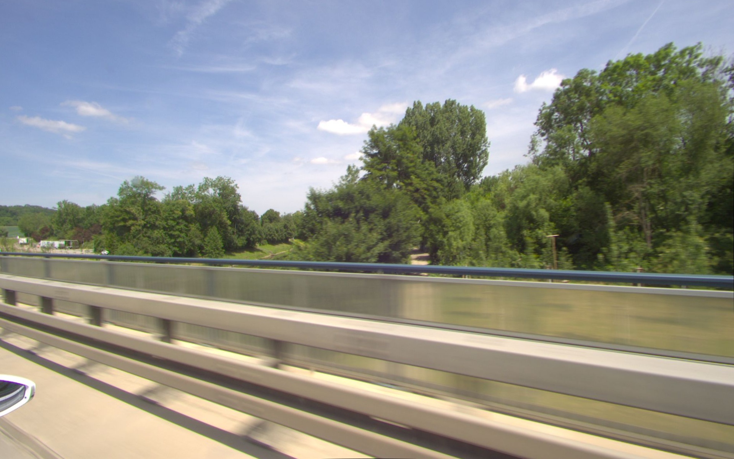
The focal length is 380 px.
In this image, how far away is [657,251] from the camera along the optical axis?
32.6 metres

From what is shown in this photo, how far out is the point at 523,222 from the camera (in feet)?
131

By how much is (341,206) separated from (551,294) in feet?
60.7

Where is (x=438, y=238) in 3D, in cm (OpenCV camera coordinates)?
(788, 26, 4185)

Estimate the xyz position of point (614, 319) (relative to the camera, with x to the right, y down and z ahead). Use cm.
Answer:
(1208, 388, 1836)

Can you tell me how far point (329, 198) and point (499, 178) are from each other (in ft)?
100

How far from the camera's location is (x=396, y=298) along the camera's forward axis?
34779mm

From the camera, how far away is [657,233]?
34.9m

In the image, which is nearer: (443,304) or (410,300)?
(443,304)

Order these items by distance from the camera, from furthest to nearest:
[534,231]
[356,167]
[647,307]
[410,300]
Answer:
[356,167]
[534,231]
[410,300]
[647,307]

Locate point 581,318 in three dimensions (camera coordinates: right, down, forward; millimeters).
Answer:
(13199, 4812, 23110)

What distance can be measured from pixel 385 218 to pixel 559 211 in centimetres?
2614

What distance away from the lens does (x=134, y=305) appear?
131 inches

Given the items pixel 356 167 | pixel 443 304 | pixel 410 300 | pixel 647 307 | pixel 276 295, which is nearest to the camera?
pixel 276 295

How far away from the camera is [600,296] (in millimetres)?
28117

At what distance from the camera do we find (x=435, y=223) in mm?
40530

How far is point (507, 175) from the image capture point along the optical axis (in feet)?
162

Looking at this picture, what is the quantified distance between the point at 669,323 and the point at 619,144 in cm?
1684

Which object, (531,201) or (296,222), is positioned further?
(531,201)

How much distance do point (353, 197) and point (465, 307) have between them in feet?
39.7

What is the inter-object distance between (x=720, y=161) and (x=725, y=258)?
1292cm

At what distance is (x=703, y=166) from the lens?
31.1 metres

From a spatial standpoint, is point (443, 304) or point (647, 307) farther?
point (443, 304)
